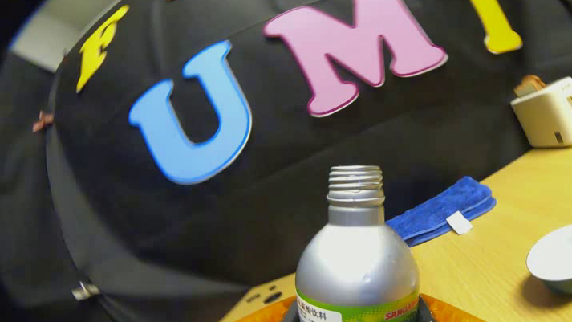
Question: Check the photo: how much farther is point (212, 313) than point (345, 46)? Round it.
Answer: 0.13 meters.

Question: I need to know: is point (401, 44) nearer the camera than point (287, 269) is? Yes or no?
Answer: Yes.

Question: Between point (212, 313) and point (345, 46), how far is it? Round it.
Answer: 0.81 meters.

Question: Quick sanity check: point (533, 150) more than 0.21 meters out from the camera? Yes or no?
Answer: Yes.

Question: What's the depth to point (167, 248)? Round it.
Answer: 0.58 meters.

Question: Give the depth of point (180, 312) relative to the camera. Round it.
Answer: 0.60 meters.

